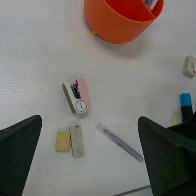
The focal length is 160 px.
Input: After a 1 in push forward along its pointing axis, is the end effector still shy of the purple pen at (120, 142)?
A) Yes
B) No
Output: A)
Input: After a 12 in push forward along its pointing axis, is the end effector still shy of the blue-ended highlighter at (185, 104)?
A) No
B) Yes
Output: A)
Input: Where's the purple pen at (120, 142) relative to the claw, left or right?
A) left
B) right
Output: B)
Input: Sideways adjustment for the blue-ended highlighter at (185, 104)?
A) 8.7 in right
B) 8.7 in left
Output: A)
